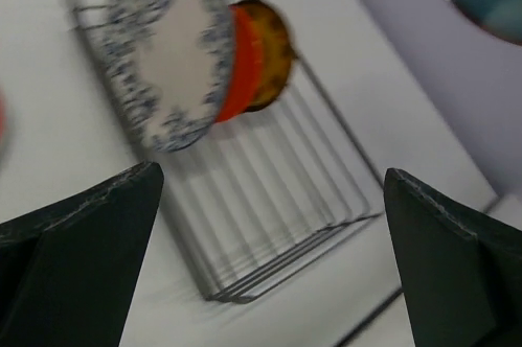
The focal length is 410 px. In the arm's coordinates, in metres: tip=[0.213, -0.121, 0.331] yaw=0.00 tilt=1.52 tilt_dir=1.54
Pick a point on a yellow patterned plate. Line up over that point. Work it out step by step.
Yellow patterned plate: pixel (269, 23)
Where the gripper would land: (110, 324)
Offset right in the picture: about 0.092 m
Offset up in the picture: about 0.356 m
Picture right, in the arm's axes = (cos(yaw), sin(yaw)) = (cos(0.00), sin(0.00)) = (1.000, 0.000)
Picture up, in the arm's axes = (-sin(yaw), cos(yaw)) = (0.000, 1.000)
Move = offset right * picture right + offset up * picture up = 0.092 * (1.000, 0.000) + 0.356 * (0.000, 1.000) = (0.092, 0.356) m
New position = tip + move = (0.213, -0.121) + (0.092, 0.356) = (0.305, 0.235) m
Length of the move = sqrt(0.092^2 + 0.356^2) = 0.368 m
Lined up before moving (within 0.02 m)? 0.368 >= 0.02, so no
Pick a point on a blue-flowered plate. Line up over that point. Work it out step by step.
Blue-flowered plate: pixel (168, 42)
Where the gripper would land: (110, 324)
Offset right in the picture: about -0.024 m (measured in the arm's xy plane; from this camera angle, the point appears right of the landing spot)
Offset up in the picture: about 0.258 m
Picture right, in the arm's axes = (cos(yaw), sin(yaw)) = (cos(0.00), sin(0.00)) = (1.000, 0.000)
Picture up, in the arm's axes = (-sin(yaw), cos(yaw)) = (0.000, 1.000)
Move = offset right * picture right + offset up * picture up = -0.024 * (1.000, 0.000) + 0.258 * (0.000, 1.000) = (-0.024, 0.258) m
New position = tip + move = (0.213, -0.121) + (-0.024, 0.258) = (0.189, 0.137) m
Length of the move = sqrt((-0.024)^2 + 0.258^2) = 0.259 m
Lined up before moving (within 0.02 m)? 0.259 >= 0.02, so no
